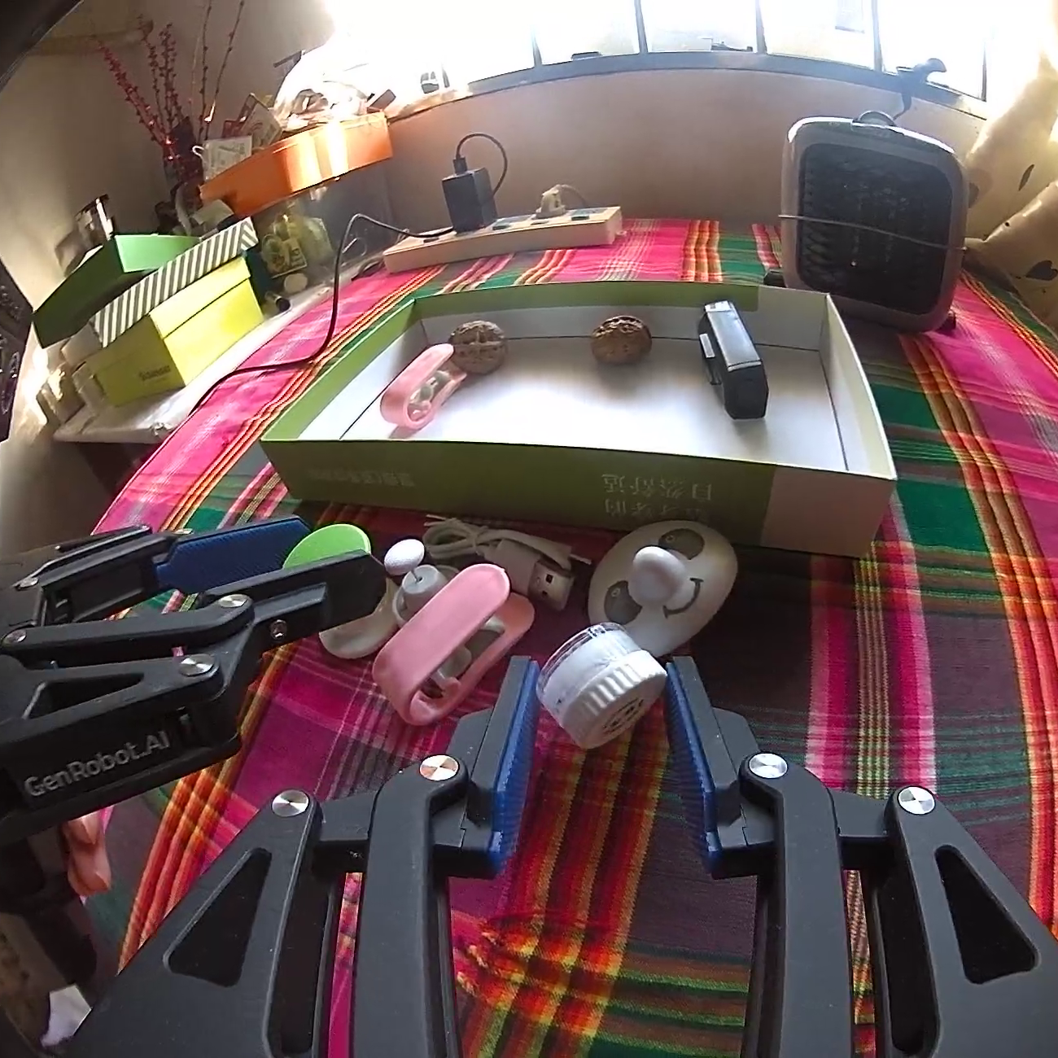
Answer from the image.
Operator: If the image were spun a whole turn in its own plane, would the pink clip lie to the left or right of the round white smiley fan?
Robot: left
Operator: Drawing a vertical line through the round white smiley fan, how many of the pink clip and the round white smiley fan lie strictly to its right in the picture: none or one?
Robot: none
